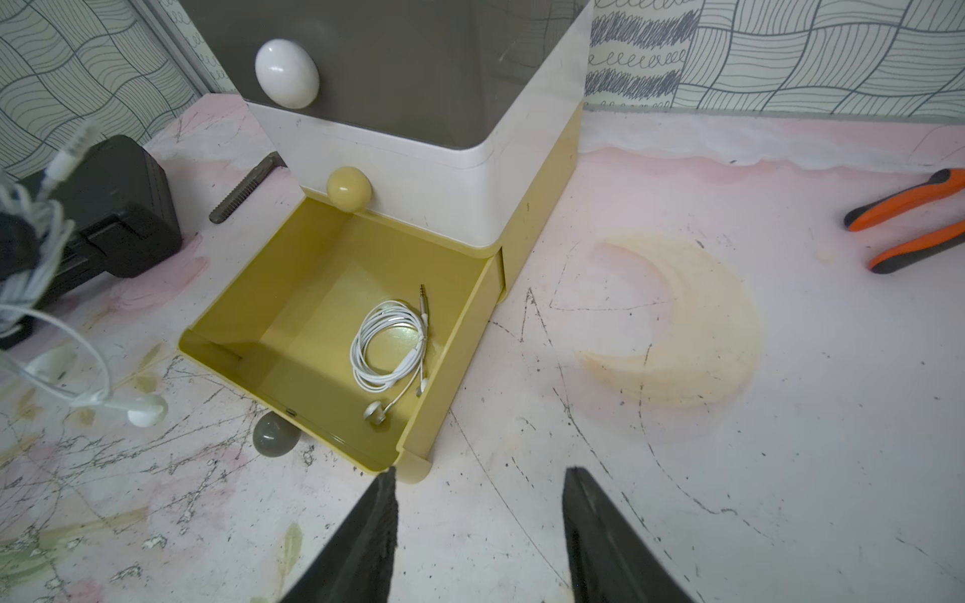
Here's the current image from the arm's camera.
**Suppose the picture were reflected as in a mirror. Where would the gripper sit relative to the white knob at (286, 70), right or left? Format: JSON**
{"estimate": "left"}

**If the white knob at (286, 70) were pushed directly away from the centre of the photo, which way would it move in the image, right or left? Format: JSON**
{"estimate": "left"}

